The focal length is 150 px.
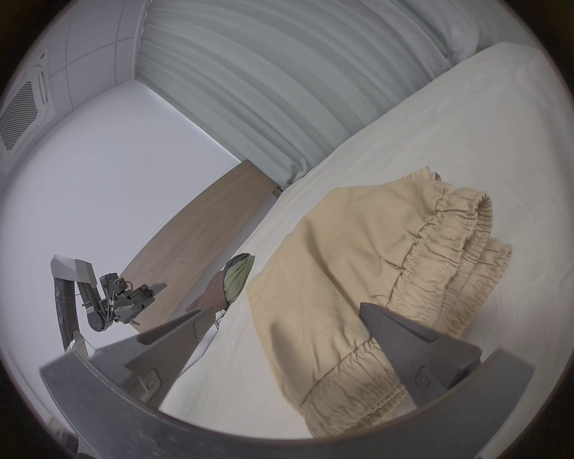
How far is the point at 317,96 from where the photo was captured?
0.752m

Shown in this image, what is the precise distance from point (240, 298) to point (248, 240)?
0.554 meters

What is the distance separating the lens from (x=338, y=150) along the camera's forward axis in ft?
2.732

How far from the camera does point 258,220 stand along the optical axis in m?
1.213

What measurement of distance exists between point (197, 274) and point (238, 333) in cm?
76.1

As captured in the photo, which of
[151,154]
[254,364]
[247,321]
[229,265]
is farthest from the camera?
[151,154]

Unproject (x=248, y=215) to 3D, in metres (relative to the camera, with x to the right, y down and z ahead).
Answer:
(-0.288, -0.111, 1.172)

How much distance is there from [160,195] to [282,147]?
0.988m

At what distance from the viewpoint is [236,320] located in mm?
295

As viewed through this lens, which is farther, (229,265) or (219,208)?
(219,208)

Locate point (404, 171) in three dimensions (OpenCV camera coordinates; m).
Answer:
(0.179, -0.088, 0.190)

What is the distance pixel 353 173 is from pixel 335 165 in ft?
0.851

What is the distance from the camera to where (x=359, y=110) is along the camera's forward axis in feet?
2.293

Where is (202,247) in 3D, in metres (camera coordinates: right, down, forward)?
(-0.538, 0.114, 0.920)

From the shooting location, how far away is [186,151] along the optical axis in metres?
1.112

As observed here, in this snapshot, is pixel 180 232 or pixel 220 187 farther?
pixel 220 187

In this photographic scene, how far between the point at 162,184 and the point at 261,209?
80.7 centimetres

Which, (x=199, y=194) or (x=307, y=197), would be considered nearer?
(x=307, y=197)

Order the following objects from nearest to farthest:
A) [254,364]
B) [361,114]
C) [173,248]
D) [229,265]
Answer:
[254,364], [229,265], [361,114], [173,248]

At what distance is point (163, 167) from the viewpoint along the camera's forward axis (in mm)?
977

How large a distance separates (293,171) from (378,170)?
1.031 metres

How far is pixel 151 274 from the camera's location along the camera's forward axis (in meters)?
0.713

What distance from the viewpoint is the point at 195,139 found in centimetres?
118.8
